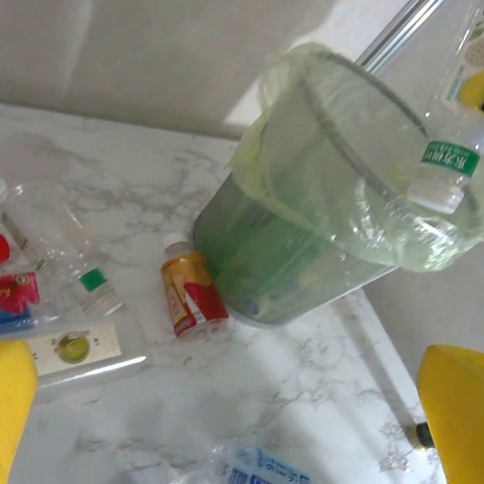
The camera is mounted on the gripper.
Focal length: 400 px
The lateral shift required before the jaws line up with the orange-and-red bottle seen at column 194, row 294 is 4 centimetres to the left.
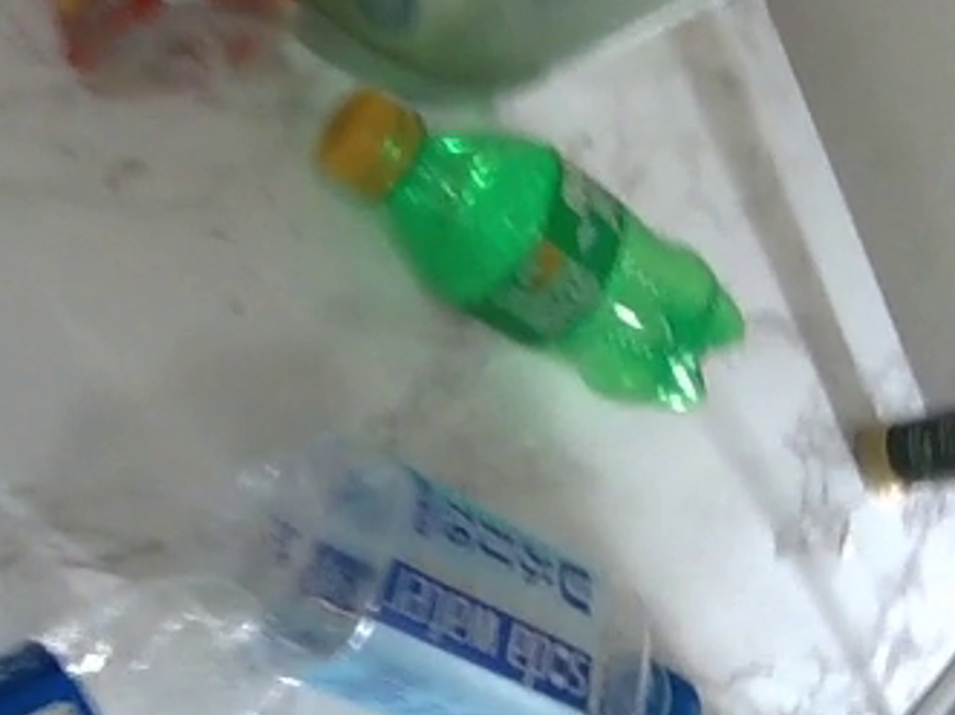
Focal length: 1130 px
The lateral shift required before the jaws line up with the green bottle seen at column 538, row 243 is 2 centimetres to the right.
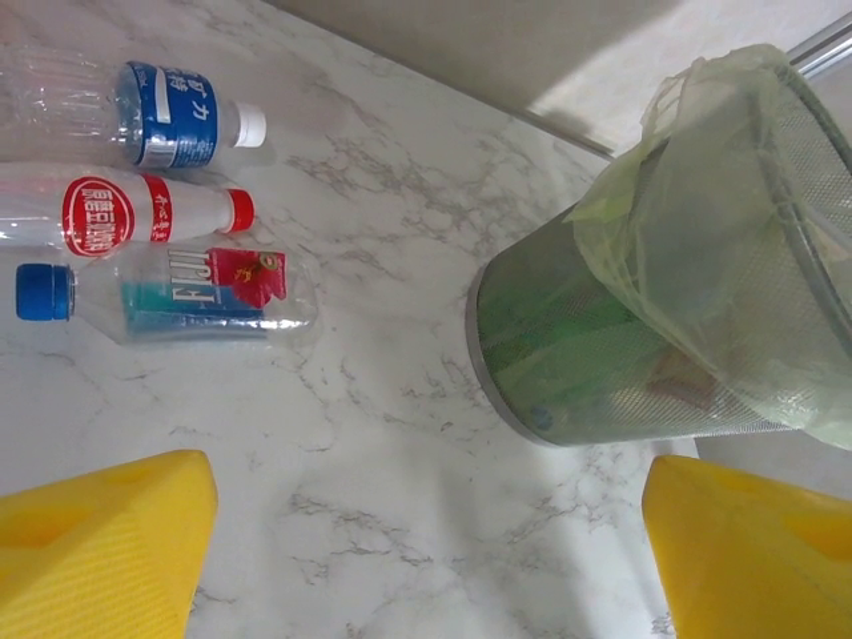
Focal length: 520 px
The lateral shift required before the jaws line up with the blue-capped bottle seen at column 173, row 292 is 15 centimetres to the left.
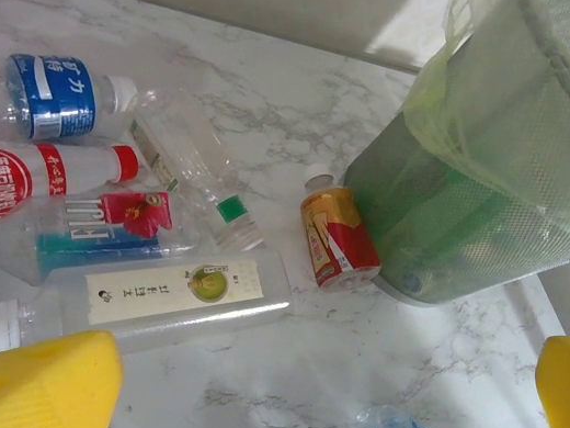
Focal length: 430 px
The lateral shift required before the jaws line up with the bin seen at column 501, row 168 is 13 centimetres to the right.
